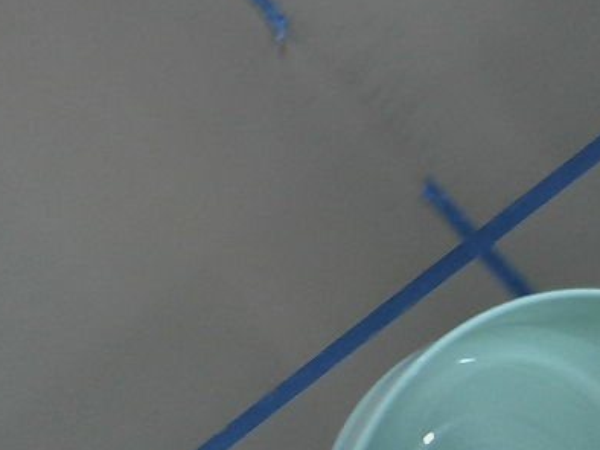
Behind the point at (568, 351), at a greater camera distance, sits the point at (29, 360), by 18.3 centimetres.
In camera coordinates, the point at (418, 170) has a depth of 37.1 centimetres.
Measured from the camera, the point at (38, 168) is 41.7 centimetres away.
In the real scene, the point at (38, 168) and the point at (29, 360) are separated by 11.2 centimetres, point to point.
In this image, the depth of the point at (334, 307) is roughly 37.1 centimetres.
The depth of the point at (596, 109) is 35.7 centimetres.
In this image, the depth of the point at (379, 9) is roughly 38.6 centimetres.
